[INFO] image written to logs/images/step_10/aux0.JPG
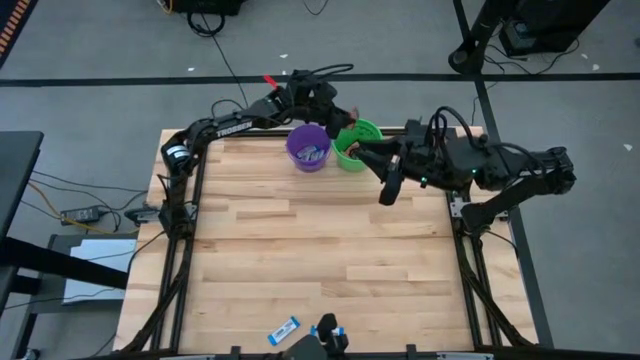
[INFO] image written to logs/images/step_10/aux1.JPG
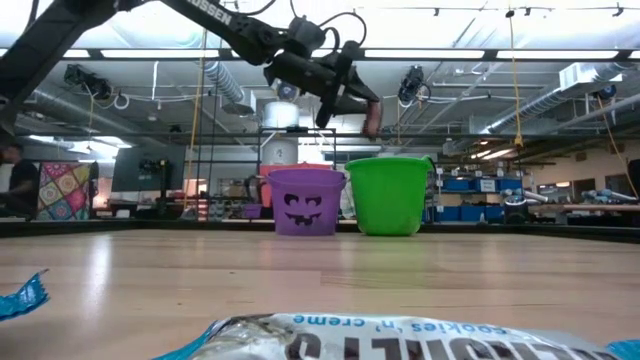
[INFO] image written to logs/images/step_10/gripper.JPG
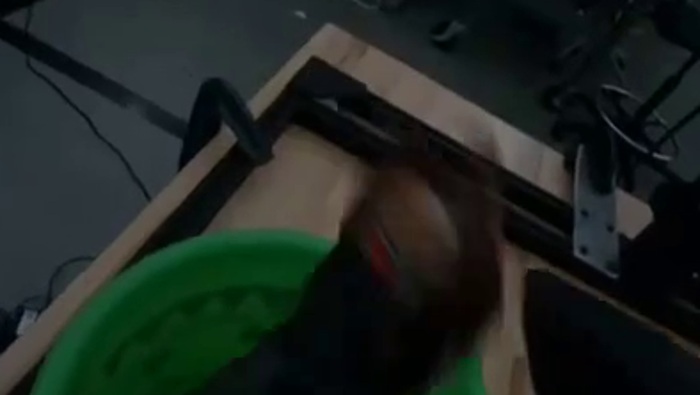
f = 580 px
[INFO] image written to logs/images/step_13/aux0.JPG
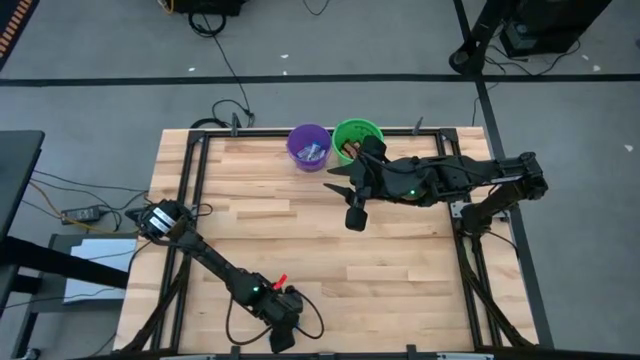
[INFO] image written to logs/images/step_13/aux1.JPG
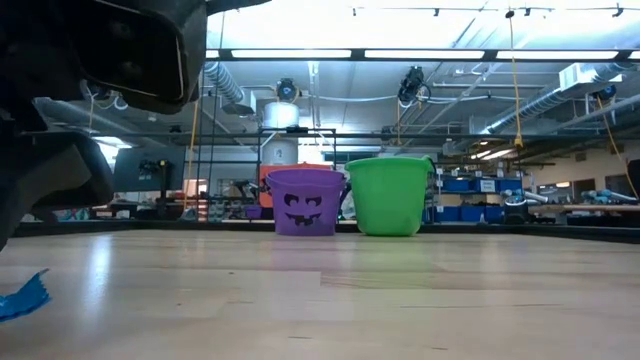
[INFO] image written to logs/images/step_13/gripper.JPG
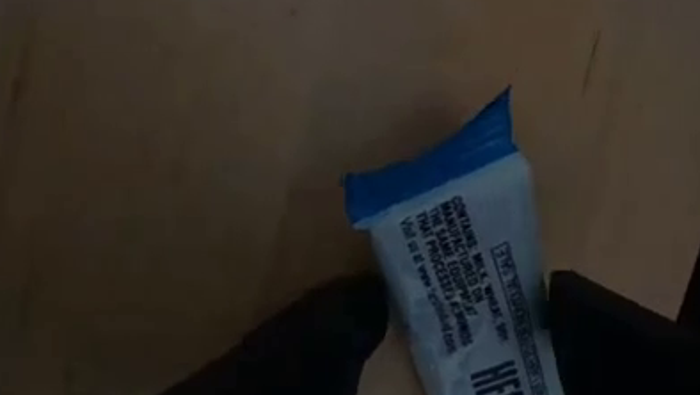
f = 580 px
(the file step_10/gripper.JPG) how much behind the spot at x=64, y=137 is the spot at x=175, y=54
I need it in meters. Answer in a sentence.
Subtracting the depth of the spot at x=64, y=137 from that of the spot at x=175, y=54 gives 0.36 metres.
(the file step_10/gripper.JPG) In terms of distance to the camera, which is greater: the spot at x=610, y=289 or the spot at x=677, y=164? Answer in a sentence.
Given the spot at x=610, y=289 and the spot at x=677, y=164, the farther one from the lens is the spot at x=677, y=164.
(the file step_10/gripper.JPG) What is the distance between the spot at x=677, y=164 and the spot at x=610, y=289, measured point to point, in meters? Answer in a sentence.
The distance of the spot at x=677, y=164 from the spot at x=610, y=289 is about 2.49 metres.
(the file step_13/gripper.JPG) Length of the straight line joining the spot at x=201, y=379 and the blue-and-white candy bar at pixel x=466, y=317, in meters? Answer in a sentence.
Measured in 3D, the distance from the spot at x=201, y=379 to the blue-and-white candy bar at pixel x=466, y=317 is 0.04 metres.
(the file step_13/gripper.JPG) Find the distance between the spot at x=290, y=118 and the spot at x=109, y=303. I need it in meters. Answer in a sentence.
The spot at x=290, y=118 and the spot at x=109, y=303 are 0.03 metres apart.
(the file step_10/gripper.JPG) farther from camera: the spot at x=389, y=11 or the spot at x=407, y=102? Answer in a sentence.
Of the spot at x=389, y=11 and the spot at x=407, y=102, the camera is farther from the spot at x=389, y=11.
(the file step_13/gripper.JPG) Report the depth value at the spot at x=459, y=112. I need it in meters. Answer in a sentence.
Seen from the camera, the spot at x=459, y=112 lies at a depth of 0.09 metres.
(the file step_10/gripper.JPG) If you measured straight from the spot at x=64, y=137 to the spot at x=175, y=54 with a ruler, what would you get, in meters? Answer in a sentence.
The direct distance between the spot at x=64, y=137 and the spot at x=175, y=54 works out to 0.50 metres.
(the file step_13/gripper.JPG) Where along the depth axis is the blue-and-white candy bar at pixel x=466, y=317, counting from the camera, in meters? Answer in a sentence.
The estimated depth of the blue-and-white candy bar at pixel x=466, y=317 from the camera is 0.09 metres.
